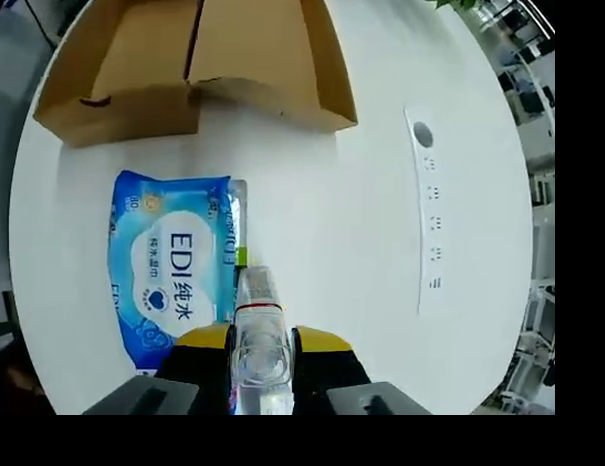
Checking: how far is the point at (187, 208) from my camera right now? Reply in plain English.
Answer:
178 millimeters.
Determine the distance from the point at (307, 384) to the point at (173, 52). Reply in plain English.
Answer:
It comes to 330 millimeters.
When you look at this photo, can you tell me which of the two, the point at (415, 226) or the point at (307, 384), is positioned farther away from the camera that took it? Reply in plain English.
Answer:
The point at (415, 226), I'd say.
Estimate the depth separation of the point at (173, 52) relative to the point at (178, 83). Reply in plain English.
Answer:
I'd say 88 millimeters.
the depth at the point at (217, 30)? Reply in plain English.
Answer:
About 153 millimeters from the camera.
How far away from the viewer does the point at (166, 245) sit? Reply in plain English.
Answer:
That's 171 millimeters.
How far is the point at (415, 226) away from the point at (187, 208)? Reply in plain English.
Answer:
~264 millimeters
